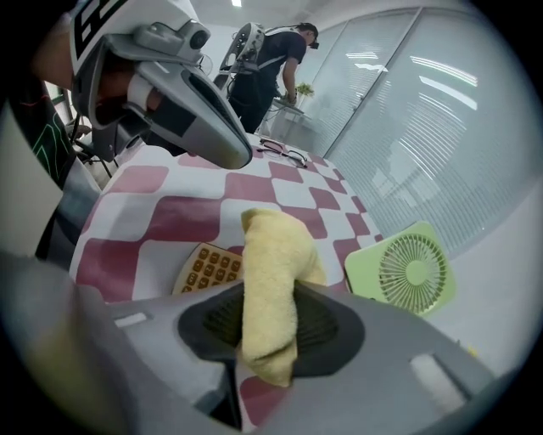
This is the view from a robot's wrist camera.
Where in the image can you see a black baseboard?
Not in view
